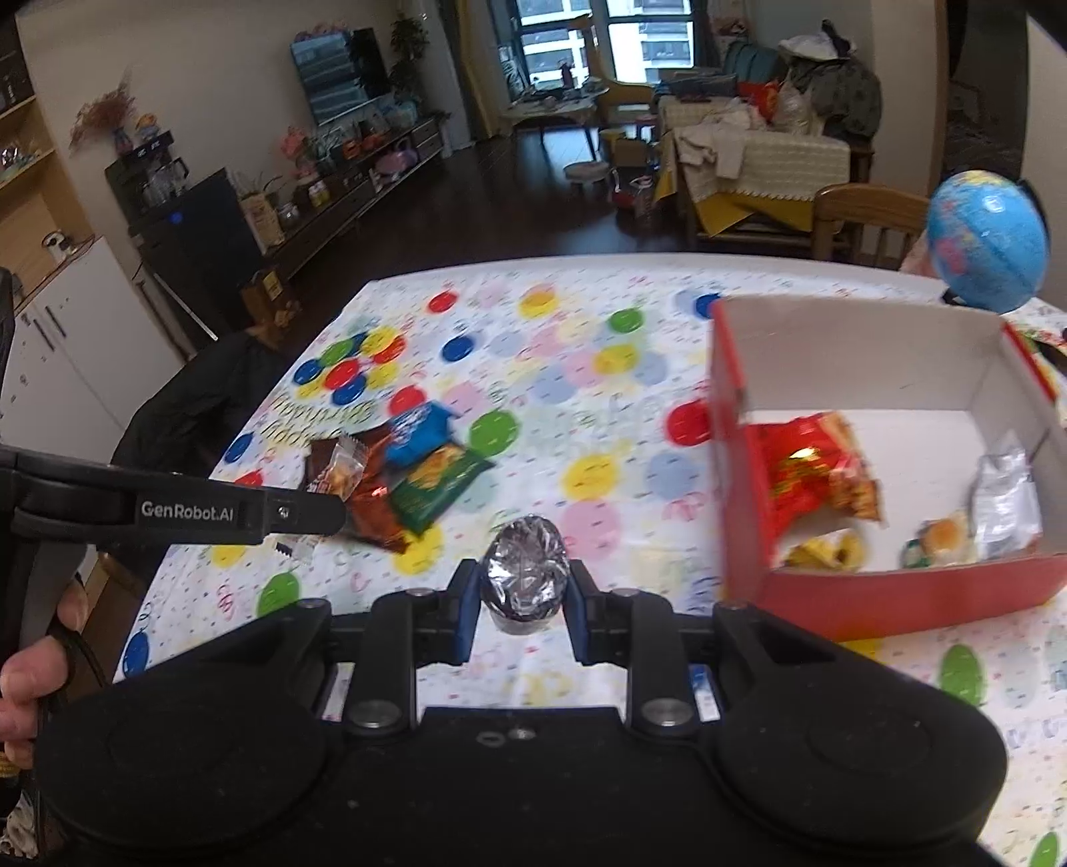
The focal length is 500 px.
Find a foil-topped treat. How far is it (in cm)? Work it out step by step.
Location: (524, 573)
Endpoints: (483, 575), (569, 575)
Apparent size = 569 - 483 = 86 px
True size ≈ 2.4 cm
Distance from the camera = focal length · true size / apparent size = 500 · 2.4 / 86 = 14.0 cm
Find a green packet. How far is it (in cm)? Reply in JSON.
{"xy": [437, 483], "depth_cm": 39.2}
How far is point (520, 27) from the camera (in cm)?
347.4
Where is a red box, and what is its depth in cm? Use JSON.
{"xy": [894, 593], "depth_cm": 19.2}
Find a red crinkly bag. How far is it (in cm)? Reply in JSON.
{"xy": [809, 470], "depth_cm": 27.5}
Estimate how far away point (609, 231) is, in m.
2.31
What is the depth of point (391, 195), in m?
3.47
